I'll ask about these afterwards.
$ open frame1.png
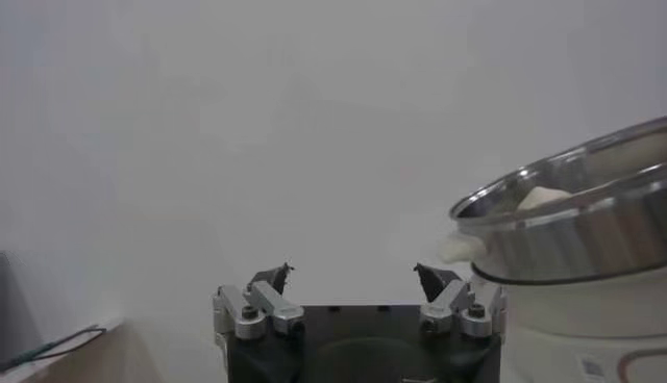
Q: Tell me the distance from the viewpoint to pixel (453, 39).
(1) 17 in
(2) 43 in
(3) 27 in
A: 3
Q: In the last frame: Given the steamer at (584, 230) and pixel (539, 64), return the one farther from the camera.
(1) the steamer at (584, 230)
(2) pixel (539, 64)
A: 2
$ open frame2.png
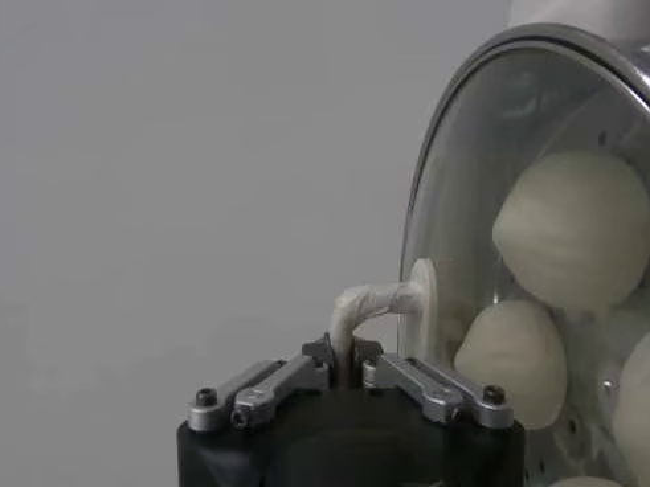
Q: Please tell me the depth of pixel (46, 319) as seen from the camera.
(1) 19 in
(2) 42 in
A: 1
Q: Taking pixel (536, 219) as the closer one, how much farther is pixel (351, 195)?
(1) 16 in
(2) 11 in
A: 2
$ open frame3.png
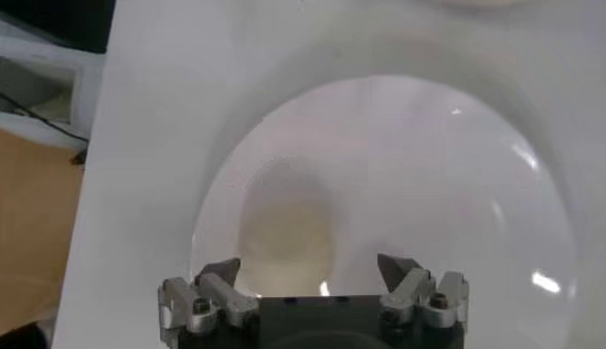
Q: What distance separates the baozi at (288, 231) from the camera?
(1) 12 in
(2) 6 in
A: 1
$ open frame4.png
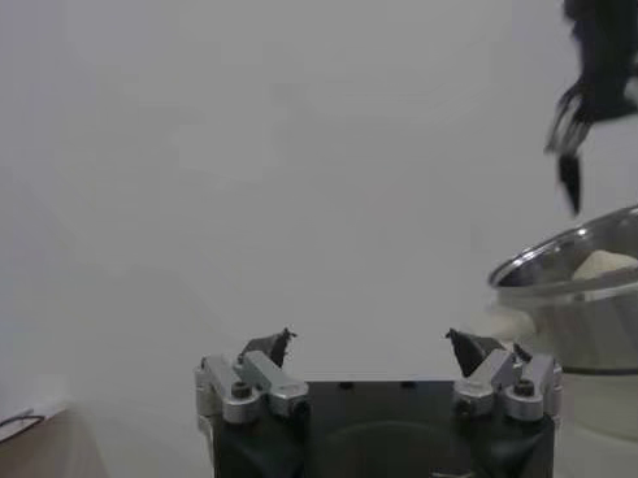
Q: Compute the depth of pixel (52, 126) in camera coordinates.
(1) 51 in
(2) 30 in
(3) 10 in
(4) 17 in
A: 2
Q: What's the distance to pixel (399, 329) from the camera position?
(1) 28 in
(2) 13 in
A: 1
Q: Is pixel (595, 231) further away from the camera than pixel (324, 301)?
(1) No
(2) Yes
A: 1
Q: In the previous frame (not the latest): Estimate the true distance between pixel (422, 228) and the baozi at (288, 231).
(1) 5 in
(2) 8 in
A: 1
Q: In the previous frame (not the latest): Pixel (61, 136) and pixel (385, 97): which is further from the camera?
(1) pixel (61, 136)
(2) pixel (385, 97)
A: 1
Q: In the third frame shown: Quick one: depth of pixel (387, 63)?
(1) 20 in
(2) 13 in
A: 2
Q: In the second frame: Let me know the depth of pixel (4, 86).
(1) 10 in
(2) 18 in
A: 2
